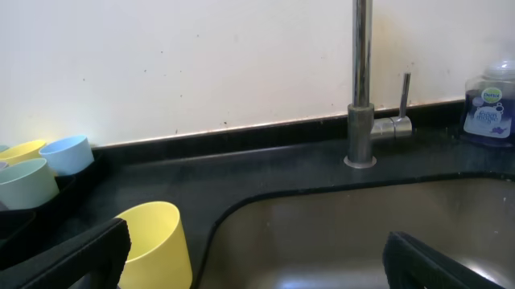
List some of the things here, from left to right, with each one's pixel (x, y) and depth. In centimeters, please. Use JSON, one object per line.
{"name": "yellow cup", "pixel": [12, 156], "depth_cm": 48.4}
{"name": "black tray", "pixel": [22, 232], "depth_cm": 33.3}
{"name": "light green cup", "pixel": [30, 184], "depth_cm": 38.1}
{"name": "light blue cup", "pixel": [69, 156], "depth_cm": 45.3}
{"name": "yellow cup", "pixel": [158, 257], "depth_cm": 21.7}
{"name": "metal sink", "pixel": [335, 239], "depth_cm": 40.5}
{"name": "metal faucet", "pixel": [363, 128], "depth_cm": 37.1}
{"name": "soap bottle", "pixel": [488, 113], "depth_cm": 38.2}

